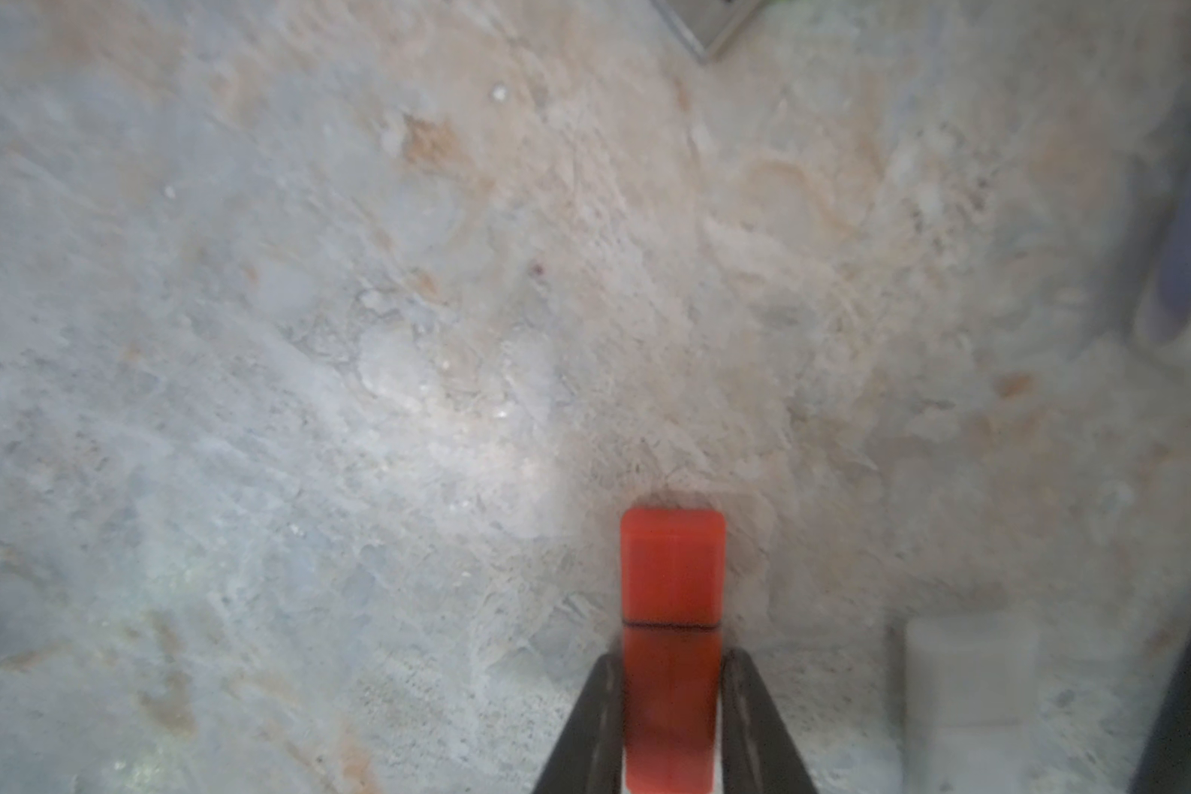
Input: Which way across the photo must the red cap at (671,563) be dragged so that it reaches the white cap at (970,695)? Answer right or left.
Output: Right
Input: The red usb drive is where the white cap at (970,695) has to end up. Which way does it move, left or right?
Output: Left
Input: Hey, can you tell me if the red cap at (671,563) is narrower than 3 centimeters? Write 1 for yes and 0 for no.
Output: 1
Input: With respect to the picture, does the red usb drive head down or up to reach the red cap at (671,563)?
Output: Up
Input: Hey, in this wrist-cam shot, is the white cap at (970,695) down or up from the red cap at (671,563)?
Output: Down
